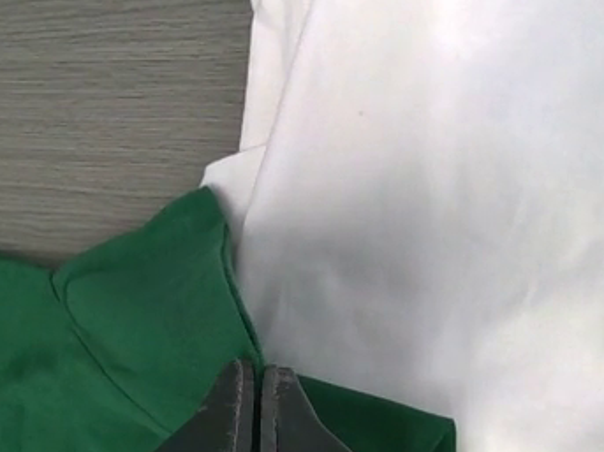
Find the depth of the point at (523, 74). Round it.
=> Relative to the camera, the point at (523, 74) sits at a depth of 9 inches.
Which is nearer to the camera, would you say: the point at (296, 134) or the point at (222, 129)?
=> Comparing the point at (296, 134) with the point at (222, 129), the nearer to the camera is the point at (296, 134).
Not the pixel distance, the real one: how far is the point at (296, 134) from the point at (539, 349)? Round it.
=> The actual distance between the point at (296, 134) and the point at (539, 349) is close to 4 inches.
how far the point at (222, 129) from the point at (360, 143)
Round it.
=> As the crow flies, the point at (222, 129) to the point at (360, 143) is 4 inches.
Is the separation between the point at (545, 285) and the camera under 7 inches?
=> no
Calculate the distance from the point at (545, 285) to the point at (455, 271). Round it.
=> Going straight from the point at (545, 285) to the point at (455, 271) covers 1 inch.
